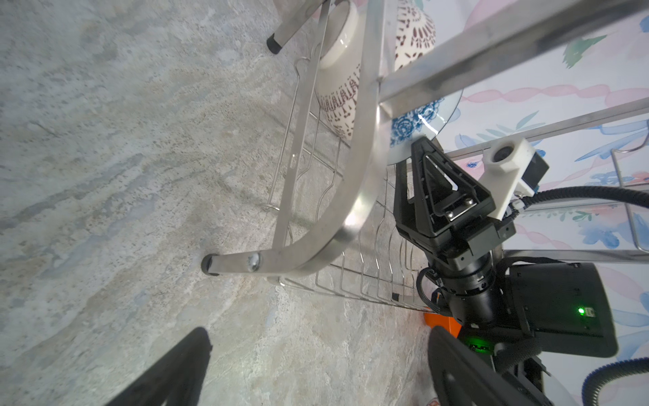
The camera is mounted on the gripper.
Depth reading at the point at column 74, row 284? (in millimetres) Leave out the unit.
128

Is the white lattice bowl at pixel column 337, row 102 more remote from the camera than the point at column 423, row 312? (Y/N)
N

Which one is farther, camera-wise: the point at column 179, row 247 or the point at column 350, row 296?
point at column 350, row 296

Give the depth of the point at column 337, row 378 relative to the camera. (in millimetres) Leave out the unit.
267

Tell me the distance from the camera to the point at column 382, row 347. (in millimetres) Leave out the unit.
339

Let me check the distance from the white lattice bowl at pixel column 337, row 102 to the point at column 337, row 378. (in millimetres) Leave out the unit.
280

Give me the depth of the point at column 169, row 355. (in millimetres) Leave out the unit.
76

